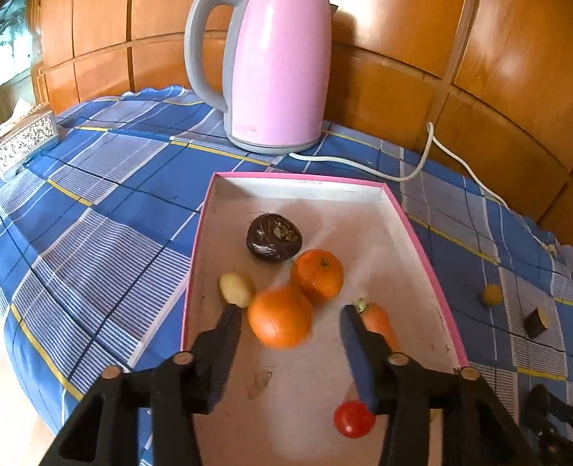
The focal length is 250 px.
Is the spot at x=374, y=55 nearer the camera than the spot at x=205, y=311, or is it the reverse?
Answer:
the spot at x=205, y=311
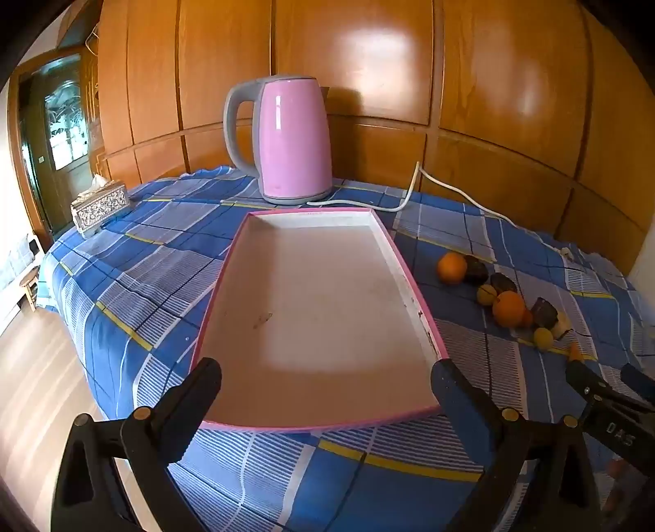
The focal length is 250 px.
Is the spot at x=129, y=252 nearer the camera than the spot at x=389, y=269, or is it the reverse?
Answer:
the spot at x=389, y=269
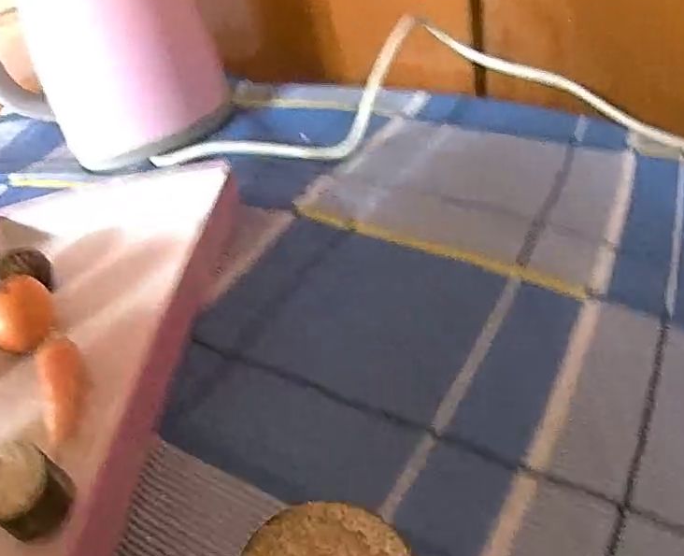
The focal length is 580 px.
Is the spot at x=194, y=348 nearer the camera than the spot at x=32, y=208, or is it the reverse?
Answer:
the spot at x=194, y=348
